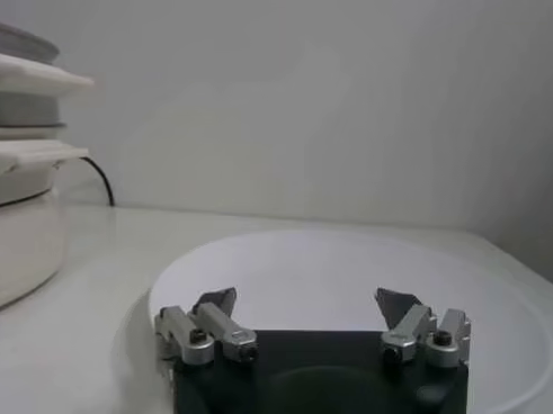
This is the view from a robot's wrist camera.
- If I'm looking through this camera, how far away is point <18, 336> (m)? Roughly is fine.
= 0.28
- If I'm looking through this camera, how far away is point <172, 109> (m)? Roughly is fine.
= 0.61
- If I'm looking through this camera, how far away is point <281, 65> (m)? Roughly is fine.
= 0.58
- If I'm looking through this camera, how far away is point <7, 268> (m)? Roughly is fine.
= 0.30
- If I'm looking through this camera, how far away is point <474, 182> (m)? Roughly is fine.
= 0.58
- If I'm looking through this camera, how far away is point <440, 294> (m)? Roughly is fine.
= 0.35
